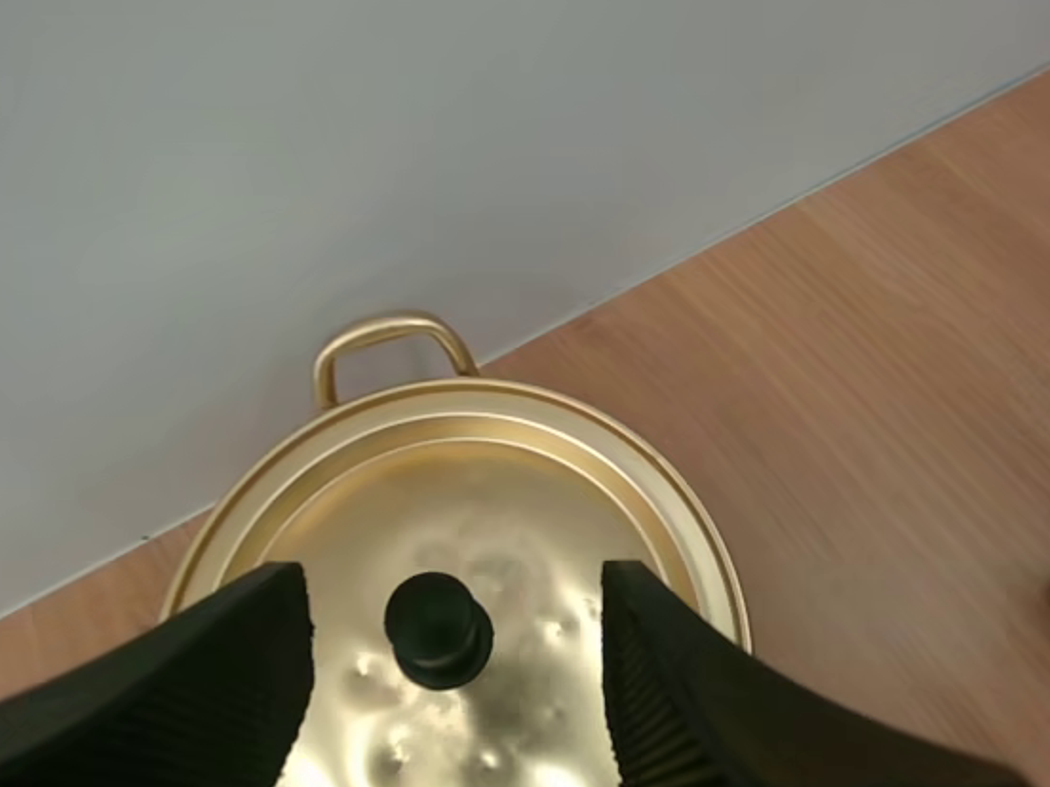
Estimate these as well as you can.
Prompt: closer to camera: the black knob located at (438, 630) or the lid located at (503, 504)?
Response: The black knob

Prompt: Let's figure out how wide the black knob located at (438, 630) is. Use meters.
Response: 0.026 meters

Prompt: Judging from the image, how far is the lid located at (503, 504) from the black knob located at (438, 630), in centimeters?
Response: 5.1 centimeters

